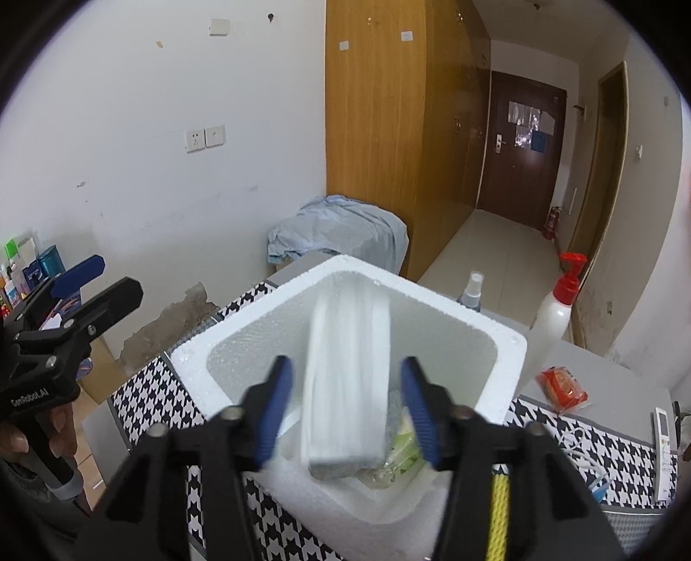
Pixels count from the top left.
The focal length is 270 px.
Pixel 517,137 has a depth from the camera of 2.4 m.
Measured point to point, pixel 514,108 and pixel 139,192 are 3.8 m apart.
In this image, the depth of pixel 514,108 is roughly 2.2 m.
